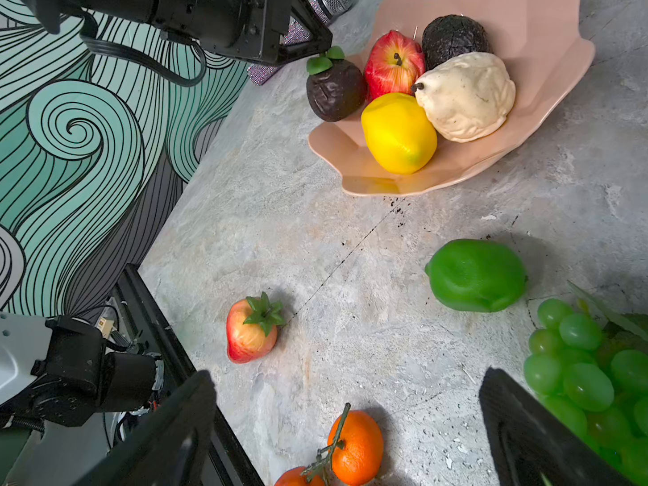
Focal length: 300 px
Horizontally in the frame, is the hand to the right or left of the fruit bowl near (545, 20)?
left
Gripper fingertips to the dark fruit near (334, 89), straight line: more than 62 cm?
nope
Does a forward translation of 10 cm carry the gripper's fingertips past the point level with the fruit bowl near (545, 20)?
nope
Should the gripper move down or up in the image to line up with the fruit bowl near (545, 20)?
up
